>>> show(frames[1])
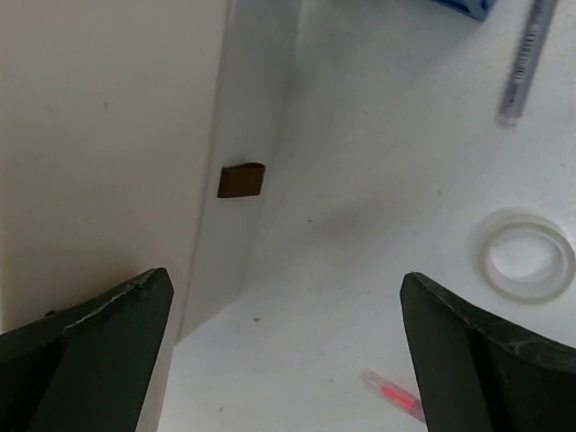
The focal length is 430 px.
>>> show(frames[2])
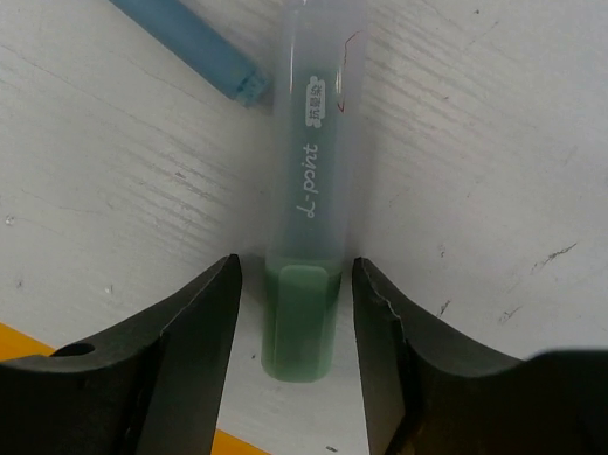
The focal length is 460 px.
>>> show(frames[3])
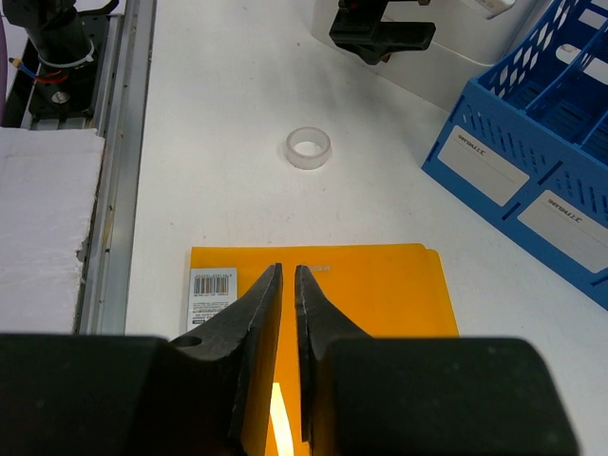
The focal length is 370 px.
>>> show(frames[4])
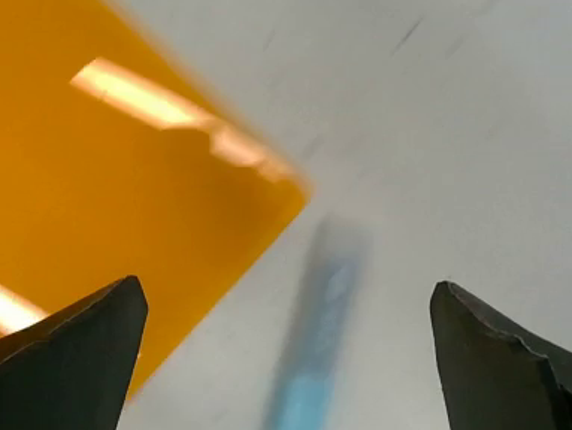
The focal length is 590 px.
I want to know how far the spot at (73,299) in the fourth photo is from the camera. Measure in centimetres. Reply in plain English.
I'd estimate 26.0 cm.
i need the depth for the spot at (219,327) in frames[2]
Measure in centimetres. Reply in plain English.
The camera is 12.3 cm from the spot at (219,327) in frames[2].
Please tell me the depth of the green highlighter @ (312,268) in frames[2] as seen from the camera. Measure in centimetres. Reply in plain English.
It's 13.5 cm away.
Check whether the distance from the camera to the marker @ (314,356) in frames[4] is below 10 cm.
No
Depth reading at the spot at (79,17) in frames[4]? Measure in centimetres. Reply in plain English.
Around 24.3 cm.
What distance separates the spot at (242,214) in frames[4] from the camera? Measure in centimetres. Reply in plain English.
26.3 cm or so.
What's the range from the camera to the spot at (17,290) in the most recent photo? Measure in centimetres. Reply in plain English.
Roughly 25.7 cm from the viewpoint.
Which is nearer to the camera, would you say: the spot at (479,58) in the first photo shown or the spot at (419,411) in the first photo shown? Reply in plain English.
The spot at (479,58) in the first photo shown, I think.
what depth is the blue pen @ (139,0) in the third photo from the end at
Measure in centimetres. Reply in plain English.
I'd estimate 11.8 cm.
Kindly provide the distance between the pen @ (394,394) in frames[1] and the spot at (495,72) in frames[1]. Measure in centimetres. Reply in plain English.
They're about 23.3 cm apart.
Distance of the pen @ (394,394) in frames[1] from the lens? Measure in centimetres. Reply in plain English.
The depth is 31.7 cm.
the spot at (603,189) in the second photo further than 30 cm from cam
No
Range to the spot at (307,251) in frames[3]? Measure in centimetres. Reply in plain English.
It's about 37.5 cm away.
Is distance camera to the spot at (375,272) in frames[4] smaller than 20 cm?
No
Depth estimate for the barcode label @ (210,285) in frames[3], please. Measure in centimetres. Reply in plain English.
That's 33.9 cm.
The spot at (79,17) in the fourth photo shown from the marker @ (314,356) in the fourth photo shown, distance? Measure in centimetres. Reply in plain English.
Around 18.1 cm.
